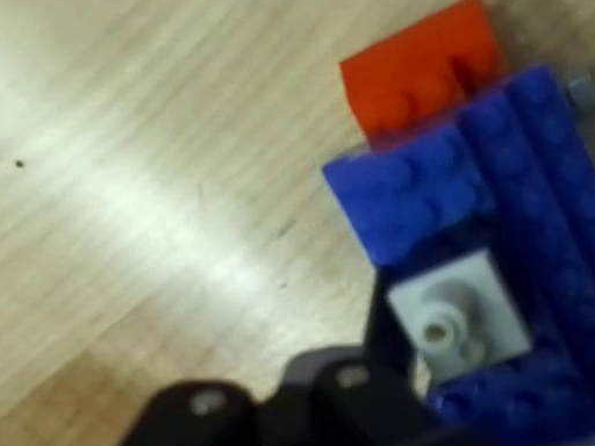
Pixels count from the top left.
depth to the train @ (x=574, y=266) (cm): 14.6
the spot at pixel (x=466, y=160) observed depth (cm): 14.7
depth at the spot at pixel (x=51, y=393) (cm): 24.2
